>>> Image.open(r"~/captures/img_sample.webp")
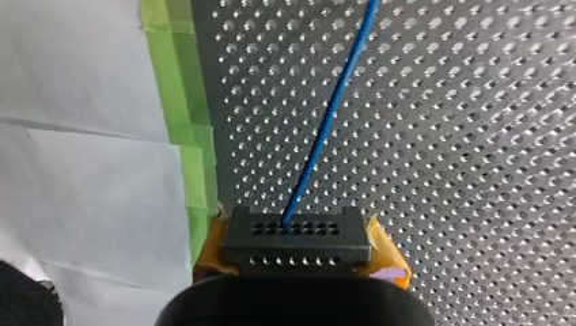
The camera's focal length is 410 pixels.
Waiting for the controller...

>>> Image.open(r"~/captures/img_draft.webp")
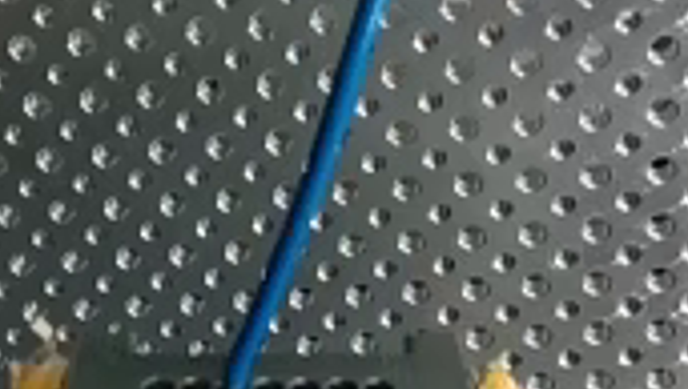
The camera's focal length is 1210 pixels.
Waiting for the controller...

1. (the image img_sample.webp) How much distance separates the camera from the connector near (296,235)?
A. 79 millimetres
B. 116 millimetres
B. 116 millimetres
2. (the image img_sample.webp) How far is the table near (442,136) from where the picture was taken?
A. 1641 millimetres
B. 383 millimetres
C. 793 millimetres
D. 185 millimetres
B. 383 millimetres
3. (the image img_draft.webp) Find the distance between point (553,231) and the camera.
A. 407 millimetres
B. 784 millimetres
A. 407 millimetres
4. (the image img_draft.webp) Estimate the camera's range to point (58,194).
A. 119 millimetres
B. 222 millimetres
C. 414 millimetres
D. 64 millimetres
C. 414 millimetres
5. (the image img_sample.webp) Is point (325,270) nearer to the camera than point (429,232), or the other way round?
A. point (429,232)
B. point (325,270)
B. point (325,270)
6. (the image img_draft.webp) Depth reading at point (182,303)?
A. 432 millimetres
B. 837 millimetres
A. 432 millimetres
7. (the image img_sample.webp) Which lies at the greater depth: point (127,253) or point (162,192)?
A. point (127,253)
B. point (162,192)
A. point (127,253)
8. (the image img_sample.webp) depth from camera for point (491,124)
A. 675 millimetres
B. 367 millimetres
B. 367 millimetres
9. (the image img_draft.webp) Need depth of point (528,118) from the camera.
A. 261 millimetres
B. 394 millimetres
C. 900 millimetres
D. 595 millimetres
B. 394 millimetres
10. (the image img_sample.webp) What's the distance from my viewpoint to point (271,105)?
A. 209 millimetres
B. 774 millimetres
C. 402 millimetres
C. 402 millimetres
